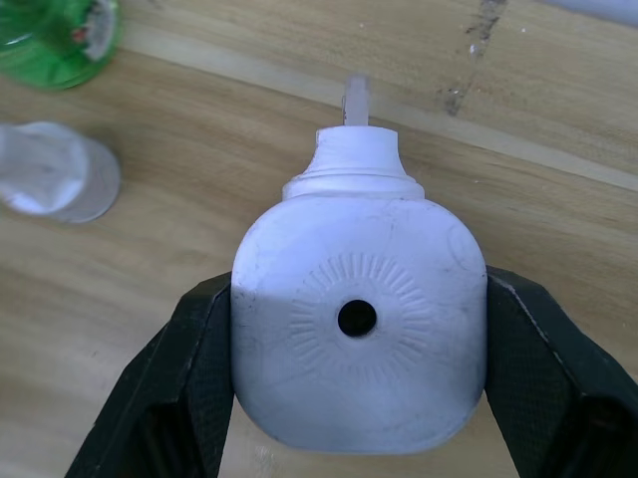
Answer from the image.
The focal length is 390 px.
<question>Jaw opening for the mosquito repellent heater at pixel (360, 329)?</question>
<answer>Close to 5.5 cm.</answer>
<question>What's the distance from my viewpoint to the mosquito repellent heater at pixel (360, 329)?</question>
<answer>Its depth is about 8.6 cm.</answer>
